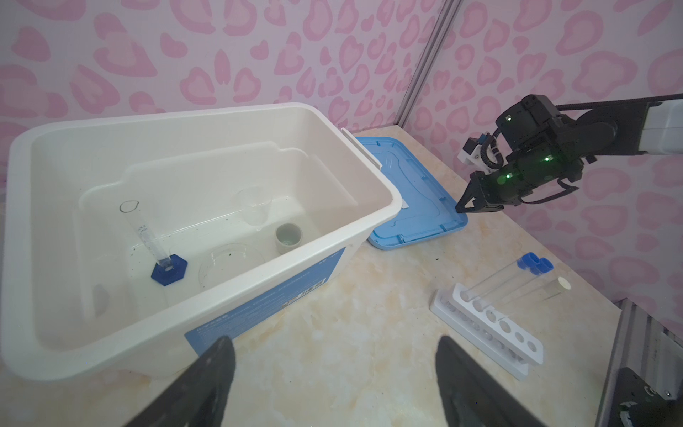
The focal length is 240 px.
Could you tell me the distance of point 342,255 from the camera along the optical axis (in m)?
0.313

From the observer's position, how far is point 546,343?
416mm

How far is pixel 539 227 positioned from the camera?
2.106 feet

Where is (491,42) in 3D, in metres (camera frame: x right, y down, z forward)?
(0.410, -0.412, 0.613)

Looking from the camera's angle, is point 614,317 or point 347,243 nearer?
point 347,243

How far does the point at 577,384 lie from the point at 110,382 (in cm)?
64.9

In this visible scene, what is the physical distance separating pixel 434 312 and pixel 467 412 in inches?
14.22

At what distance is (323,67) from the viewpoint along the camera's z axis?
55.5 cm

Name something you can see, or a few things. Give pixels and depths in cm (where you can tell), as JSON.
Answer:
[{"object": "white bin", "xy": [206, 117], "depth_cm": 30.3}, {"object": "clear round dish", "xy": [230, 258]}, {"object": "tiny white cup", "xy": [289, 237]}, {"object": "white rack", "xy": [488, 332], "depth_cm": 38.4}, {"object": "blue-based clear cylinder", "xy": [167, 265]}]

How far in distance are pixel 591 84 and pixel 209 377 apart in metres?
0.790

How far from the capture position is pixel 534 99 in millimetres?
370

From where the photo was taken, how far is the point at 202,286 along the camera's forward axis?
0.333 m

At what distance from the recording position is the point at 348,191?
353 millimetres

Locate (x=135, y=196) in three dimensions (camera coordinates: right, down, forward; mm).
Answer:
(-252, -20, 306)

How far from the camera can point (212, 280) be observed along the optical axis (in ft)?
1.122

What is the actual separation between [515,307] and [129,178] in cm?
64.8

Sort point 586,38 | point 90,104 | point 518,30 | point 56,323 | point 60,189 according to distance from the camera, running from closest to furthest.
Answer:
1. point 56,323
2. point 60,189
3. point 90,104
4. point 586,38
5. point 518,30

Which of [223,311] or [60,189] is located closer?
[223,311]
